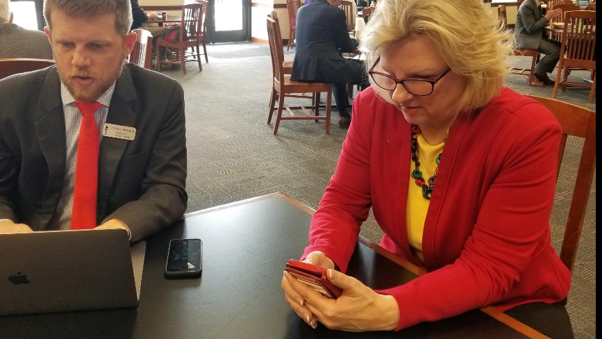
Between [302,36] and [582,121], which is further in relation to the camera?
[302,36]

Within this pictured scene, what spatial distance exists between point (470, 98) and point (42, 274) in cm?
86

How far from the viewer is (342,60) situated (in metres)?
4.42

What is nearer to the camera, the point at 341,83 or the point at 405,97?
the point at 405,97

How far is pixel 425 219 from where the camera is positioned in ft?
3.84

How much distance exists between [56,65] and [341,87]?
3.61 meters

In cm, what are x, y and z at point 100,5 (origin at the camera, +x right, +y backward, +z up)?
(-50, -120, 41)

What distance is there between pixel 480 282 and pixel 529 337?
0.13 meters

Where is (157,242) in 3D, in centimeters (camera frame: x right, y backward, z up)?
(-32, -111, -16)

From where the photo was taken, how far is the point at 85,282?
0.80 m

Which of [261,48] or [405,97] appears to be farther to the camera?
[261,48]

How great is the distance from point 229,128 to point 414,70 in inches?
142

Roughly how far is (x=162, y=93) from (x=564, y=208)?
2589 mm

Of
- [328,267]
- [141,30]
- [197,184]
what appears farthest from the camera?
[197,184]

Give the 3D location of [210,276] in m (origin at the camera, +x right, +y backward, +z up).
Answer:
(-0.18, -0.97, -0.20)

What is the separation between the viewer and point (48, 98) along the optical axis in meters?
1.26

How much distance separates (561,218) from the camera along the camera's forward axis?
296 cm

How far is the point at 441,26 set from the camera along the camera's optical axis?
99 cm

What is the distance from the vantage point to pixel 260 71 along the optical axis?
7.22 metres

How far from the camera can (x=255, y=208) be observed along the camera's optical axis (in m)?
1.27

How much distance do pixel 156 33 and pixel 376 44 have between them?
21.3 ft

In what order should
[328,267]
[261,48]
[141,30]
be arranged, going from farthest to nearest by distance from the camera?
[261,48], [141,30], [328,267]

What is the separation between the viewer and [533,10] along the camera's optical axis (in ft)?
20.8
